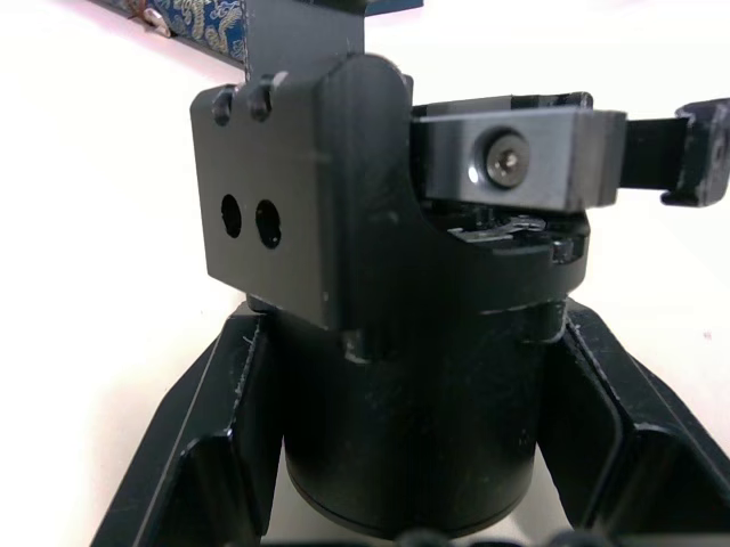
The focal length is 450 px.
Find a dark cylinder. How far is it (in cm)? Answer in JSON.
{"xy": [414, 438], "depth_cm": 6.7}
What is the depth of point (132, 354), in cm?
11.9
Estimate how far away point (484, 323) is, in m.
0.062
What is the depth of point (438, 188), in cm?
5.7
